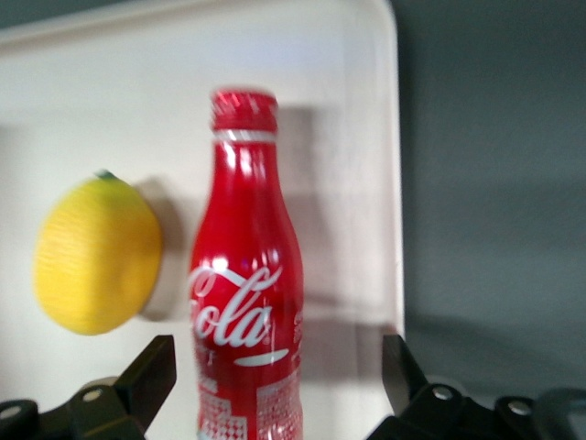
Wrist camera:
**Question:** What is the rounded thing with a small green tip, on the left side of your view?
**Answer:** a lemon

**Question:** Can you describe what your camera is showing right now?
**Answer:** A yellow lemon and a red Coca-Cola bottle are on a white tray on a dark grey surface, with black gripper fingers at the bottom of the view.

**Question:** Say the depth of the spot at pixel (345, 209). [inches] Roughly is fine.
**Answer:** 7

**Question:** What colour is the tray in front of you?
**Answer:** The tray is white.

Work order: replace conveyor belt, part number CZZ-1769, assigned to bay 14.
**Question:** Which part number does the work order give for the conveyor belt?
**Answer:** The part number for the conveyor belt is CZZ-1769.

